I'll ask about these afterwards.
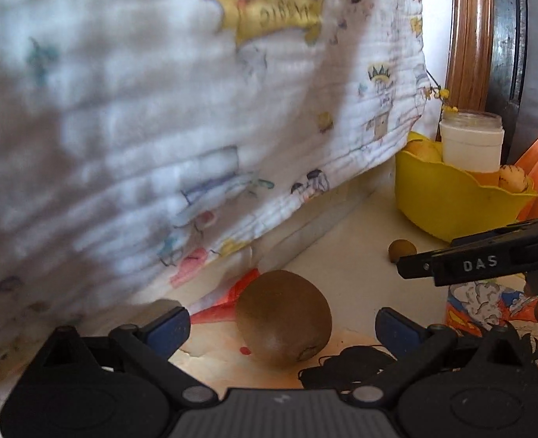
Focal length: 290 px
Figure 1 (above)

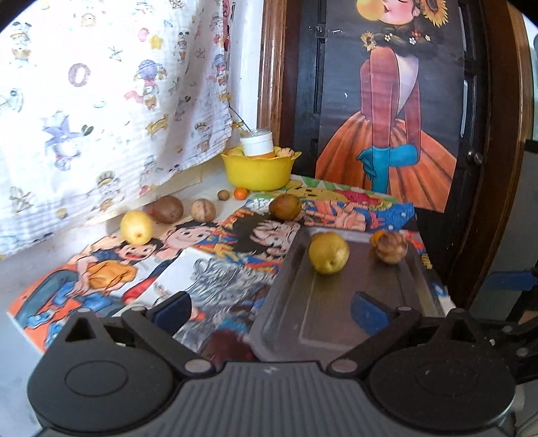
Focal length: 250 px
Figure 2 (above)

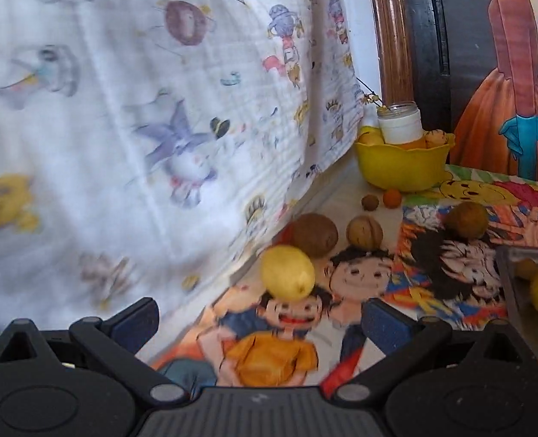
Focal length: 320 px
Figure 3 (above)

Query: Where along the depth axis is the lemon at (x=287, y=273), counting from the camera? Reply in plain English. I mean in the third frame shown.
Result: Roughly 0.309 metres from the viewpoint.
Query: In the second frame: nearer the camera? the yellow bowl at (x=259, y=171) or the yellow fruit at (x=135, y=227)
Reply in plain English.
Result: Should be the yellow fruit.
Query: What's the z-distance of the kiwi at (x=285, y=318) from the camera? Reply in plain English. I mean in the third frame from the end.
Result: Approximately 0.154 metres.
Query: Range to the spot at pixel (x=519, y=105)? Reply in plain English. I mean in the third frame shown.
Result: Its depth is about 0.669 metres.
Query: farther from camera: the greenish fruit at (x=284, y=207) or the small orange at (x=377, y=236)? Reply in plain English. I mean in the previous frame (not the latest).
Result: The greenish fruit.
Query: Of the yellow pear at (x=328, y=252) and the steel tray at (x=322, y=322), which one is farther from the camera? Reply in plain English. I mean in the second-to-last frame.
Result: The yellow pear is further.
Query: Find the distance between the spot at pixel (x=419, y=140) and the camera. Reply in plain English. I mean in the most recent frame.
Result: 0.527 metres or so.
